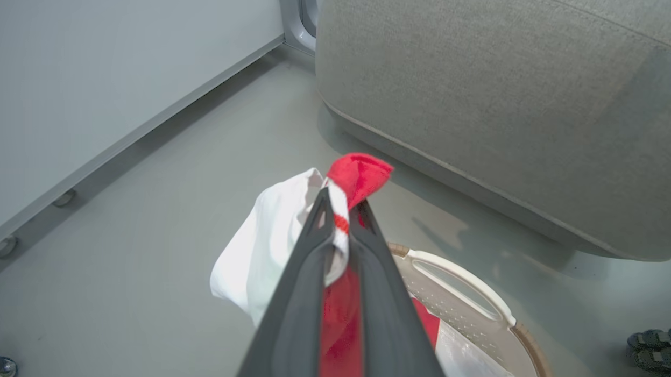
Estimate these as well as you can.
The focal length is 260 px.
### Range to the spot at pixel 531,78? Tell me briefly.
In this image, the depth of the spot at pixel 531,78 is roughly 24.2 cm.

### Range to the spot at pixel 599,308? Tell me briefly.
In this image, the depth of the spot at pixel 599,308 is roughly 39.6 cm.

### Range to the spot at pixel 547,56? Tell me briefly.
In this image, the depth of the spot at pixel 547,56 is roughly 22.8 cm.

